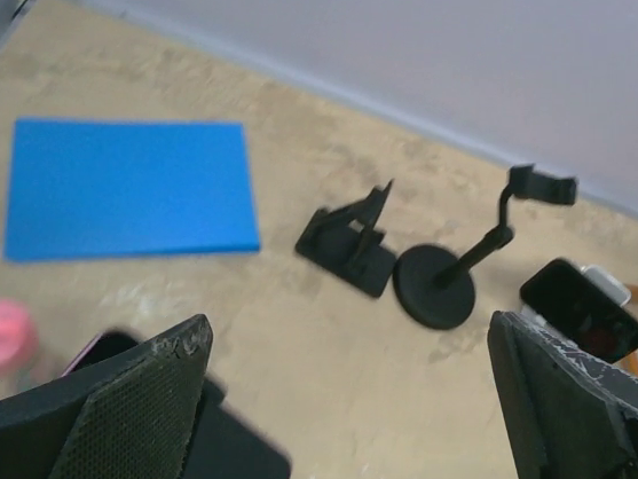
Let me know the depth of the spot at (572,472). 9.5 cm
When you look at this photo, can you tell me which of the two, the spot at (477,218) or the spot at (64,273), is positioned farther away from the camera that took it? The spot at (477,218)
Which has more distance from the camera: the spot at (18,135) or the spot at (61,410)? The spot at (18,135)
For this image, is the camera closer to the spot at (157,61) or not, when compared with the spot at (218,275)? No
